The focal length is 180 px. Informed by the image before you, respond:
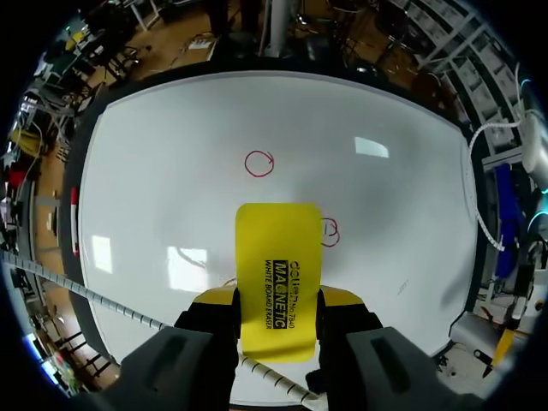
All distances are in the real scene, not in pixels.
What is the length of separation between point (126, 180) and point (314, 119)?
29.3 centimetres

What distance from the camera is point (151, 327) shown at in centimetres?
18.6

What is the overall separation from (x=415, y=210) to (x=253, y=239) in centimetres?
26.1

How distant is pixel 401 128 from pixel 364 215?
17.3 cm

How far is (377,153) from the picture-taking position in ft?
0.731

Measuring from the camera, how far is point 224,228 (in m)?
0.205

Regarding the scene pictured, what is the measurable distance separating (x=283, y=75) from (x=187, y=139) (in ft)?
0.570

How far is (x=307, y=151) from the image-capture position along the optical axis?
21.7 cm

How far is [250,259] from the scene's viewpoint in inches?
3.52

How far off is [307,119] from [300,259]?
19.8cm

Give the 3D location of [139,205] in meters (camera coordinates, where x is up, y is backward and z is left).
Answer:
(0.005, -0.200, 0.197)

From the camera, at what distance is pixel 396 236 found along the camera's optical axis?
216 millimetres

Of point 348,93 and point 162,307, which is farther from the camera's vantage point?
point 348,93

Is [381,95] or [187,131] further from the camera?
[381,95]

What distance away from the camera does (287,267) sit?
89 millimetres

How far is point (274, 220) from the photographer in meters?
0.092

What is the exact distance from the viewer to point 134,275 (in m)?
0.191

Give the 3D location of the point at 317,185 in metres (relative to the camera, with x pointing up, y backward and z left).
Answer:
(0.029, -0.215, -0.047)

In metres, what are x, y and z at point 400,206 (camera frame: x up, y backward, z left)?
(0.004, -0.220, -0.177)

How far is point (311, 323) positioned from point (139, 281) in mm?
249

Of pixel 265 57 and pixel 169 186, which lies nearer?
pixel 169 186
